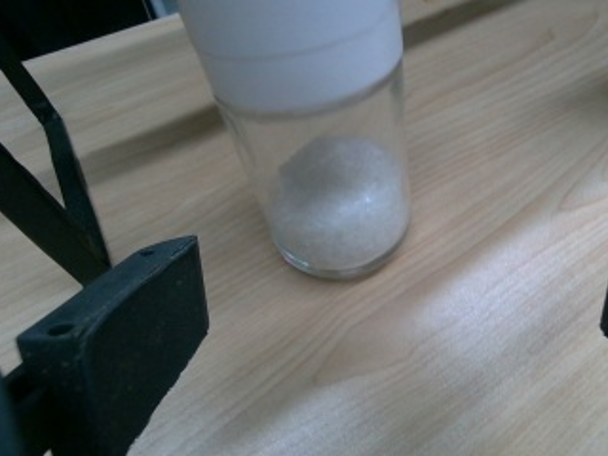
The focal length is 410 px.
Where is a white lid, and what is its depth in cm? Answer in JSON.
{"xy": [291, 54], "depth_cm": 9.9}
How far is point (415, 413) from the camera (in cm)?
13.1
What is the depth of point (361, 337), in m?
0.152
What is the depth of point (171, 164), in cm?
24.6
